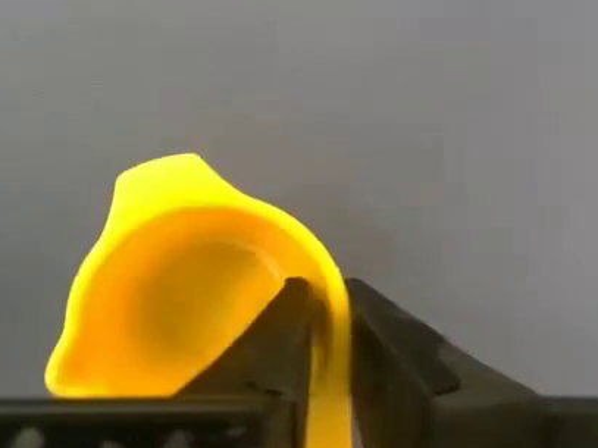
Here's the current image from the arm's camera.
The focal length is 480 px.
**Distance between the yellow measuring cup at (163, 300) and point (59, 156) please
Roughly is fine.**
4 centimetres

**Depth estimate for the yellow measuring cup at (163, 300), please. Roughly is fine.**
10 centimetres

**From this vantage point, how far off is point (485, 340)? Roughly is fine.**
12 centimetres

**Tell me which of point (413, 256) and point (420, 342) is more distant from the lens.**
point (413, 256)

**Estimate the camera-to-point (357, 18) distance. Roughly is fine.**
10 centimetres

